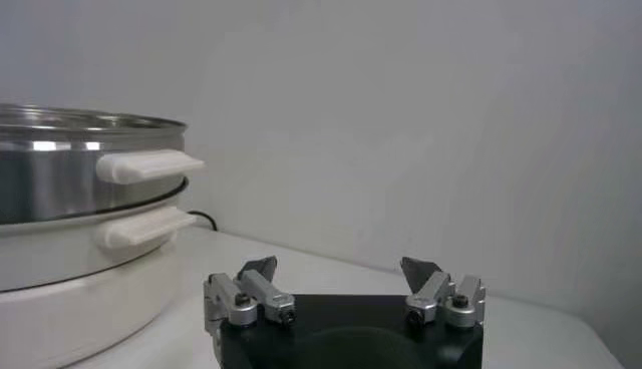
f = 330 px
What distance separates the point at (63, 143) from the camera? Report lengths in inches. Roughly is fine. That's 10 inches.
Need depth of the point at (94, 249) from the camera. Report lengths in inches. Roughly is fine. The depth is 11 inches.
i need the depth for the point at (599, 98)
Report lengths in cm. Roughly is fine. 43 centimeters, roughly.
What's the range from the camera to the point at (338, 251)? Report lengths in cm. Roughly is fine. Its depth is about 59 centimeters.
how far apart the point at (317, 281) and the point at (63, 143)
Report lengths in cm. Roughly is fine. About 36 centimeters apart.
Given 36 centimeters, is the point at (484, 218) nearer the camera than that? Nope.
